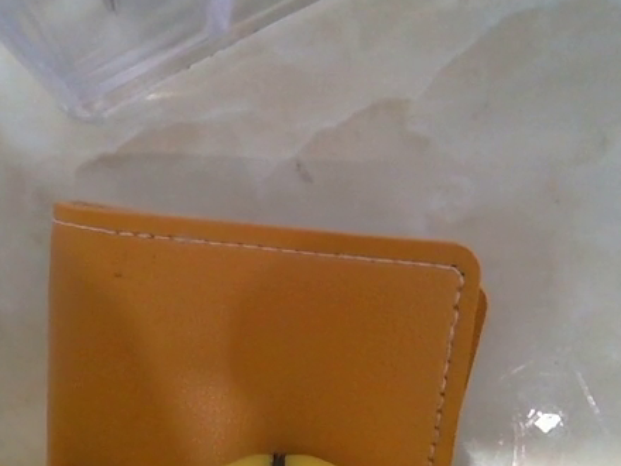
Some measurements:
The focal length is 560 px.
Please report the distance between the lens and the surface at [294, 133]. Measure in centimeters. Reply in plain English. Close to 10.0 centimeters.
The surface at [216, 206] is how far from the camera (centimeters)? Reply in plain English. Estimated at 10.3 centimeters.
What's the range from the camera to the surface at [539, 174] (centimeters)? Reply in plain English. I'd estimate 9.7 centimeters.
